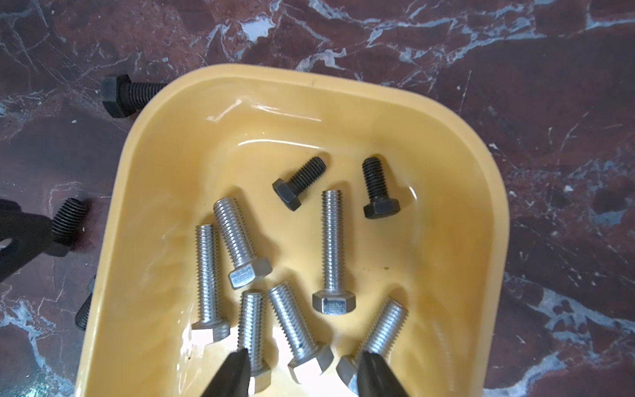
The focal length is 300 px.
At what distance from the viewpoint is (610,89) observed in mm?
180

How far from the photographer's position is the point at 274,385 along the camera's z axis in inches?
7.32

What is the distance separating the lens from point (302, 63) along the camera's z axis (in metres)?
0.191

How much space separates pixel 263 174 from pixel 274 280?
6.3cm

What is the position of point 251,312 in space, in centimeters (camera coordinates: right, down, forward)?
(-4.0, 6.2, 17.4)

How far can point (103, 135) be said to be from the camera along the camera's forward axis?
198 millimetres

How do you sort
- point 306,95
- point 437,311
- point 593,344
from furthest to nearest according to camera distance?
point 593,344 → point 437,311 → point 306,95

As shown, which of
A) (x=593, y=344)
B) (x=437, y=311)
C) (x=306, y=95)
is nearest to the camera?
(x=306, y=95)

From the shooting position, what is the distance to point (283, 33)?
7.57 inches

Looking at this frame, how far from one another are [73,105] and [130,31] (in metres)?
0.063

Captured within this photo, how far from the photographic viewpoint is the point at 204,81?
12.6cm

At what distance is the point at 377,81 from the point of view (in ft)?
0.618

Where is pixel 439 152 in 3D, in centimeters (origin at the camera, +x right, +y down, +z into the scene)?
(5.4, -1.9, 13.7)

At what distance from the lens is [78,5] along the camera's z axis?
20.1cm

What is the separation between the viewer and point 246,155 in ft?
0.617

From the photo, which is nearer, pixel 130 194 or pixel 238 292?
pixel 130 194

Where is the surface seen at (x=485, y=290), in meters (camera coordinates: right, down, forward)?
(0.064, 0.032, 0.118)

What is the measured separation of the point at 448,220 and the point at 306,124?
0.289 ft

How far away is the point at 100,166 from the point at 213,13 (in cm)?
12.5

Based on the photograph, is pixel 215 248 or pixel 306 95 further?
pixel 215 248

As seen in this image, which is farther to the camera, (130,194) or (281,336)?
(281,336)

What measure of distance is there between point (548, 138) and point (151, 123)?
0.707 ft

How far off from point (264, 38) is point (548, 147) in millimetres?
184
